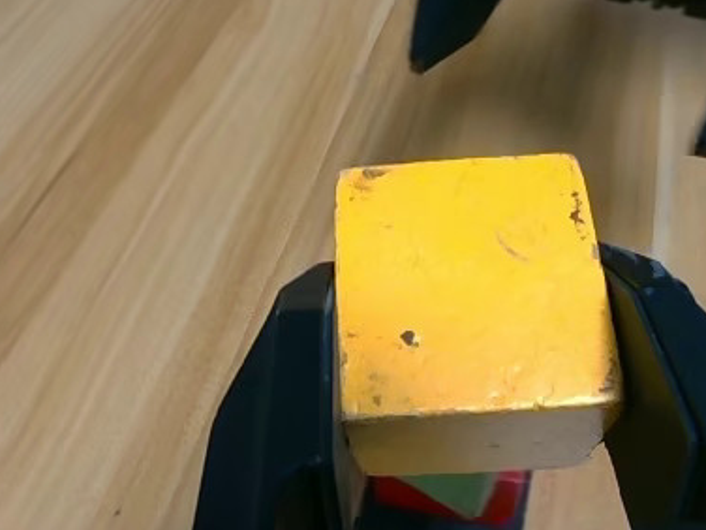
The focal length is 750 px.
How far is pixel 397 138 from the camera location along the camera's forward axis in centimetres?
32.0

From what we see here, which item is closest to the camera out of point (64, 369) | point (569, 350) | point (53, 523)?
point (569, 350)

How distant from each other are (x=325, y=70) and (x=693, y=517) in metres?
0.294

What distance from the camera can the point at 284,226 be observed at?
0.967ft

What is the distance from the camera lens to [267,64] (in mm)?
350

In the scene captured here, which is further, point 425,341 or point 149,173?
point 149,173

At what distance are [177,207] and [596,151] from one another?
0.177 meters

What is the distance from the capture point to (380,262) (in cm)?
10.7

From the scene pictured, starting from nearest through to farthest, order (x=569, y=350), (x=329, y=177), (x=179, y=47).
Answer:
(x=569, y=350) < (x=329, y=177) < (x=179, y=47)

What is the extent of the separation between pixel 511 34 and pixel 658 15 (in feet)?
0.249

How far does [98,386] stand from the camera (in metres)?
0.255

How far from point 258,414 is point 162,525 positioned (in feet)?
0.510

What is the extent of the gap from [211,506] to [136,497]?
16.6cm

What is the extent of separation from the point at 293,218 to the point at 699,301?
0.513 feet

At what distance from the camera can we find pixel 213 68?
34.9cm

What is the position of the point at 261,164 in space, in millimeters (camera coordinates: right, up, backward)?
(-38, 43, -314)

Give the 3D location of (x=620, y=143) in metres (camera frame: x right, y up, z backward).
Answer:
(0.115, 0.052, -0.316)

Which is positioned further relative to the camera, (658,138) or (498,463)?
(658,138)

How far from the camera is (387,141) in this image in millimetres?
319

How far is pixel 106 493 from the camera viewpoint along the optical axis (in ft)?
0.763

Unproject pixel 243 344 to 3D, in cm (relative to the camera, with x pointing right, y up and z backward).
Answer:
(-3.9, -2.8, -26.4)

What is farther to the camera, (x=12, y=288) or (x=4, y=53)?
(x=4, y=53)

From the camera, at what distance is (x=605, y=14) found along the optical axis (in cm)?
36.5
